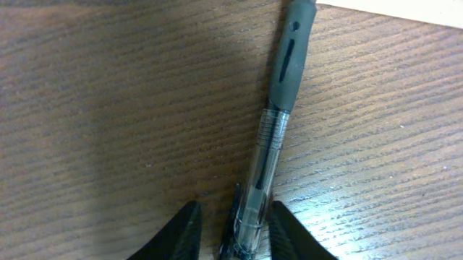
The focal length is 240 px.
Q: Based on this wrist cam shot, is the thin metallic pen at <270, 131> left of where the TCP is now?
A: no
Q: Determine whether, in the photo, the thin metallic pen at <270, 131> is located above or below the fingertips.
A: above
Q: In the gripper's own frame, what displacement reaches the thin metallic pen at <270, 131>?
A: 1.6 cm right, then 3.1 cm up, then 1.2 cm forward
